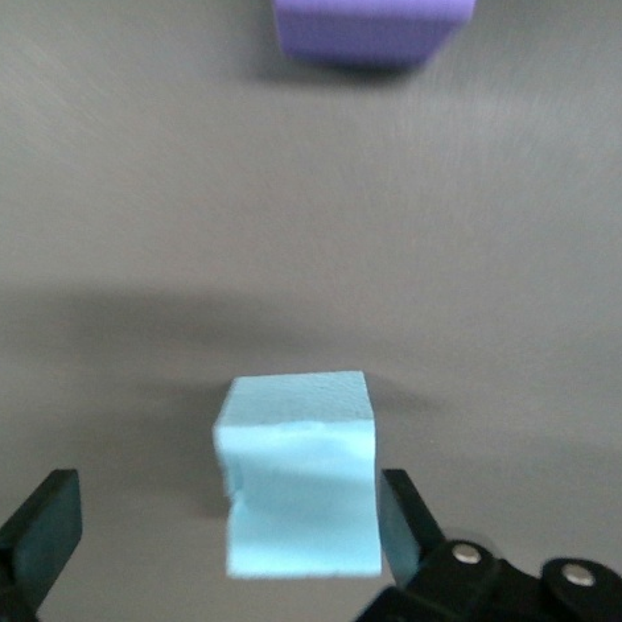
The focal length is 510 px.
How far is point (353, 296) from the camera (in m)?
0.234
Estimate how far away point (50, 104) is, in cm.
23.0
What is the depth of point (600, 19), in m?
0.205
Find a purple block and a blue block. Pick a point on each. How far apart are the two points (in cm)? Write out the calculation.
Purple block: pixel (375, 17), depth ≈ 17.4 cm
Blue block: pixel (301, 490), depth ≈ 17.7 cm
Gap in the image plane ≈ 16.5 cm
Depth gap = 17.7 - 17.4 = 0.3 cm
Straight-line distance = √(gap in the image plane² + depth gap²) = √(16.5² + 0.3²) = 16.5 cm
